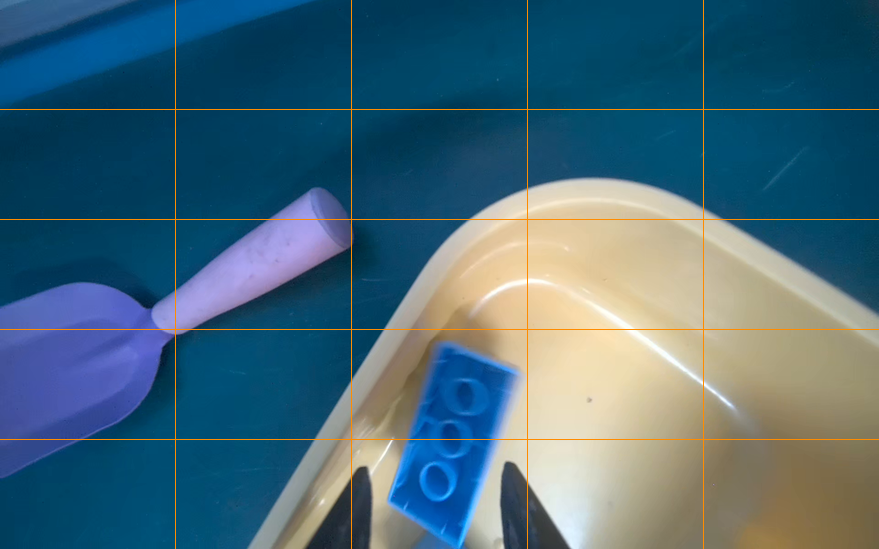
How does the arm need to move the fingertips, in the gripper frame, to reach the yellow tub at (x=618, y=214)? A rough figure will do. right 5 centimeters, up 7 centimeters, forward 2 centimeters
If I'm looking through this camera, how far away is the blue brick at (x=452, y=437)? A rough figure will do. 11 centimeters
